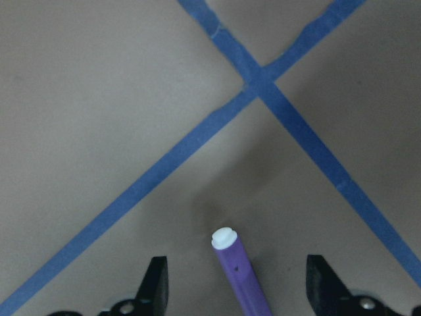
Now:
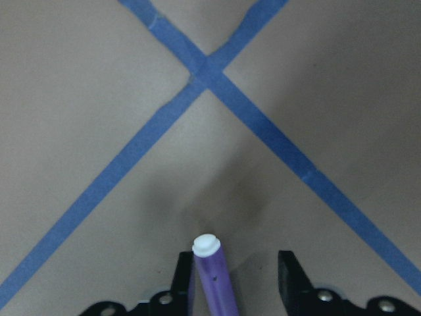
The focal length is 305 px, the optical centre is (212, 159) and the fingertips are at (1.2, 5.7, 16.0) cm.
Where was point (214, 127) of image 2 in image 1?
[260, 133]
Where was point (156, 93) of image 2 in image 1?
[210, 97]
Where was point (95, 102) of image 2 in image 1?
[151, 102]
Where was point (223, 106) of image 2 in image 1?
[271, 114]
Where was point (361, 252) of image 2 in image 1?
[384, 260]
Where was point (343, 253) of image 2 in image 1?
[367, 260]
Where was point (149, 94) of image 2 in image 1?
[204, 98]
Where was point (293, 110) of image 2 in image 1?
[336, 123]
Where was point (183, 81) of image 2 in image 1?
[237, 88]
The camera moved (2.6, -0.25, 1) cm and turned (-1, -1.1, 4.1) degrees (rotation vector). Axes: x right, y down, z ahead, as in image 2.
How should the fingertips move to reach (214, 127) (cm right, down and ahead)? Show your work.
Match in image 1: (260, 133)
Lens distortion: small
Corrected for the turn = (260, 133) rotated by (1, 1.1, -4.1) degrees = (264, 124)
Shift in x = 264 - 214 = 50 px
Pixels from centre = 264 - 212 = 52 px
Depth = (focal length · move right - pixels from centre · move ahead) / shift = (305 · 2.6 - 52 · 1) / 50 = (793 - 52) / 50 = 741 / 50 = 14.8 cm
Right of the camera = (x - centre x) · depth / focal length = (214 - 212) · 14.8 / 305 = 0.1 cm
Down from the camera = (y - centre y) · depth / focal length = (127 - 159) · 14.8 / 305 = -1.6 cm
Offset = (right, down, depth) - fingertips = (0.1, -1.6, 14.8) - (1.2, 5.7, 16.0) = (-1.1, -7.3, -1.2) cm
If I closed now, would that point be between the fingertips? no
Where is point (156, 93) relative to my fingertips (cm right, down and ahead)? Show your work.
Match in image 1: (210, 97)
Lens distortion: small
Corrected for the turn = (210, 97) rotated by (1, 1.1, -4.1) degrees = (211, 92)
Shift in x = 211 - 156 = 55 px
Pixels from centre = 211 - 212 = -1 px
Depth = (focal length · move right - pixels from centre · move ahead) / shift = (305 · 2.6 - (-1) · 1) / 55 = (793 - (-1)) / 55 = 794 / 55 = 14.4 cm
Right of the camera = (x - centre x) · depth / focal length = (156 - 212) · 14.4 / 305 = -2.6 cm
Down from the camera = (y - centre y) · depth / focal length = (93 - 159) · 14.4 / 305 = -3.1 cm
Offset = (right, down, depth) - fingertips = (-2.6, -3.1, 14.4) - (1.2, 5.7, 16.0) = (-3.8, -8.8, -1.6) cm
If I closed now, would that point be between the fingertips? no
